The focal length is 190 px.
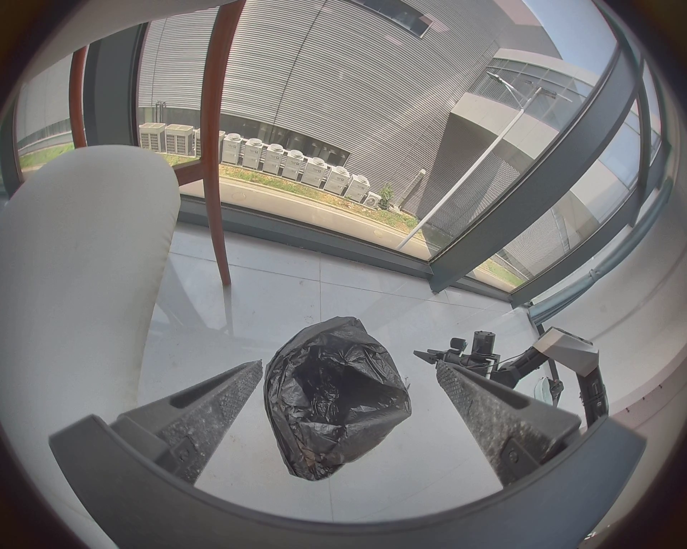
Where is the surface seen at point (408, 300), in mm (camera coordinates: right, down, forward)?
(306, 120, 837)

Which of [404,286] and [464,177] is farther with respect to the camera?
[404,286]

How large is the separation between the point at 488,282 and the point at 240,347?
5.607 feet

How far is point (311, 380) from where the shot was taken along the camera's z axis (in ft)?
1.211

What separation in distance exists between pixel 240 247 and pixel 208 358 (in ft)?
1.220

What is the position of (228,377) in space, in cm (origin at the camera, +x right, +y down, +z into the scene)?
(-5.2, 4.7, 7.1)

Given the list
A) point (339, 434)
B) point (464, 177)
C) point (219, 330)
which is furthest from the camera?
point (464, 177)

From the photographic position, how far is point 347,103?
0.387 meters

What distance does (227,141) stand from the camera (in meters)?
0.423

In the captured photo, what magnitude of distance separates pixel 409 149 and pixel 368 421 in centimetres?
70.5

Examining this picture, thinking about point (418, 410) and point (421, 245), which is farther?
point (421, 245)

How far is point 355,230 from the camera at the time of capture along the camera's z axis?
2.548ft

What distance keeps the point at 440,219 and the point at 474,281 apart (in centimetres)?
76.7

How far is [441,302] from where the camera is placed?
0.949 m

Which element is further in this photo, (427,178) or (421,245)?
(421,245)

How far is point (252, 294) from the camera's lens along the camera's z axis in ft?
1.746

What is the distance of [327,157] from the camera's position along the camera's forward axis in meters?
0.517

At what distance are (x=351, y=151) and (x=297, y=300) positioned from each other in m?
0.500

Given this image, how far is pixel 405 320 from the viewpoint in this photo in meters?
0.759

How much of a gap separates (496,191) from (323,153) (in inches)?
28.97

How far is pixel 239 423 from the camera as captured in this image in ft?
1.107

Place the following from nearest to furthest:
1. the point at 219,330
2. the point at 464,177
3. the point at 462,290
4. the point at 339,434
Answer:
1. the point at 339,434
2. the point at 219,330
3. the point at 464,177
4. the point at 462,290

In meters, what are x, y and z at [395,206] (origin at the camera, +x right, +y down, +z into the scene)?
(0.204, -0.269, 0.690)
